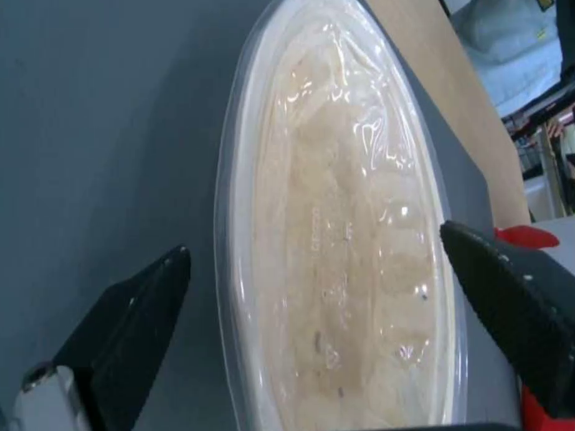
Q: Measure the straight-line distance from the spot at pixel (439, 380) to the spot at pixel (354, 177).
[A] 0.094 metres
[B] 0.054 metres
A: [A]
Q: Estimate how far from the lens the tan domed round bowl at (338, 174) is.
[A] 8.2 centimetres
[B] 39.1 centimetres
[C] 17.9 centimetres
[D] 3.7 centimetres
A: [C]
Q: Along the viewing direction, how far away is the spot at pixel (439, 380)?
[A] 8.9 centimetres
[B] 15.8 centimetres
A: [B]
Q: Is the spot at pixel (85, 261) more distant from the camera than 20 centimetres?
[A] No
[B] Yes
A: [A]
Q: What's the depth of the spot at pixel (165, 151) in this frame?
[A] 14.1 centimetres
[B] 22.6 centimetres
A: [A]
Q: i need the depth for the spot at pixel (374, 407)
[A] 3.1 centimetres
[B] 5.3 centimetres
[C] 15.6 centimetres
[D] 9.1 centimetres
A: [C]
